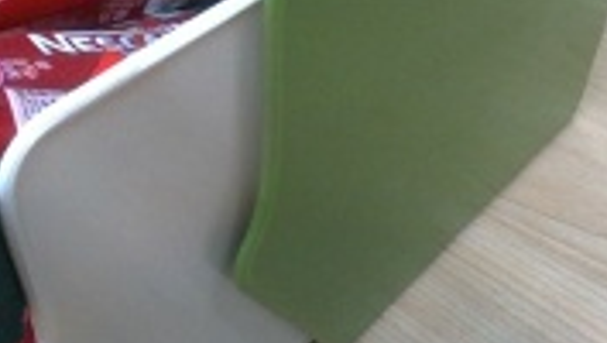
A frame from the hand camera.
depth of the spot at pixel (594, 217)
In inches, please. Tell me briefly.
The range from the camera to the spot at pixel (594, 217) is 8.8 in.

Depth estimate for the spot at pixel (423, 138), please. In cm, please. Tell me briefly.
The distance between the lens and the spot at pixel (423, 138) is 15.9 cm.

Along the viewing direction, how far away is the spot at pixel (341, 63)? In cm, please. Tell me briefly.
The spot at pixel (341, 63) has a depth from the camera of 11.8 cm.

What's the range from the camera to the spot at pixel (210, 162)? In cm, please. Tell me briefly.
The distance from the camera to the spot at pixel (210, 162) is 10.0 cm.

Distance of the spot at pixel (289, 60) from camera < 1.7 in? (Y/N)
N

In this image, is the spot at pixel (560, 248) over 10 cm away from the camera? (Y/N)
Y

